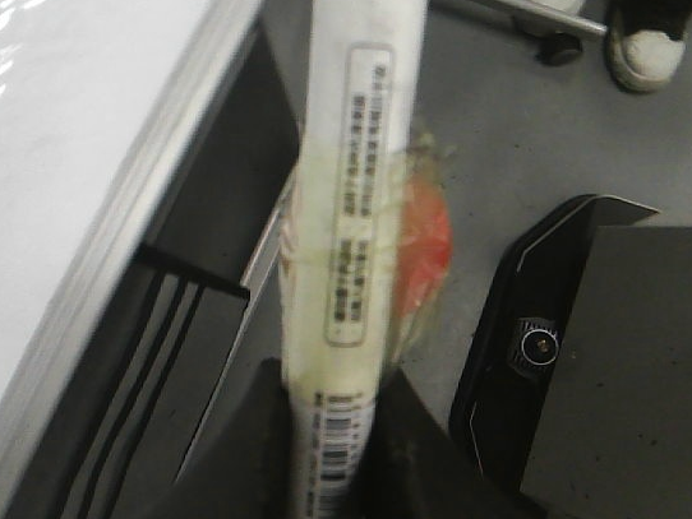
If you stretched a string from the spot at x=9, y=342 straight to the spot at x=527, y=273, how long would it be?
About 0.822 metres.
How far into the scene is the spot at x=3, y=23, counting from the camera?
About 0.207 metres.
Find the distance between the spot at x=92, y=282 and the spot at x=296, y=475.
About 0.169 metres.
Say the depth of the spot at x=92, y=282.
About 0.243 metres.
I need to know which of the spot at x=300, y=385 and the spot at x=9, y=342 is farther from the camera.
The spot at x=9, y=342.
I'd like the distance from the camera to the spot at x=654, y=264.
About 0.699 metres.
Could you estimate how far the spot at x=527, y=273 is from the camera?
About 0.952 metres.
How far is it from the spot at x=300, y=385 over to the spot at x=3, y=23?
About 0.183 metres.
